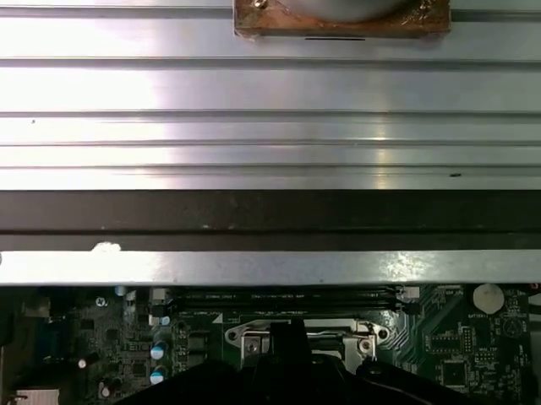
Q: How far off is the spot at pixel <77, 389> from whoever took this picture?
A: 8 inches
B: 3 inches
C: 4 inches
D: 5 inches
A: A
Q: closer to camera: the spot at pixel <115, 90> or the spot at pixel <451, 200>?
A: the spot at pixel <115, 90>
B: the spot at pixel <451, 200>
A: B
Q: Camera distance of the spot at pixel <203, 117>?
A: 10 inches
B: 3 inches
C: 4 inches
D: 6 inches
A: A
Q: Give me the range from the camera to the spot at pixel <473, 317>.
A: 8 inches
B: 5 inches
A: A
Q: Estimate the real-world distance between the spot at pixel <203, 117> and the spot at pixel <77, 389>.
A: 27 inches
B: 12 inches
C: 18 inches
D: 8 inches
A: D
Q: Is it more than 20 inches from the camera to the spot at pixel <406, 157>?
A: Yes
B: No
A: B
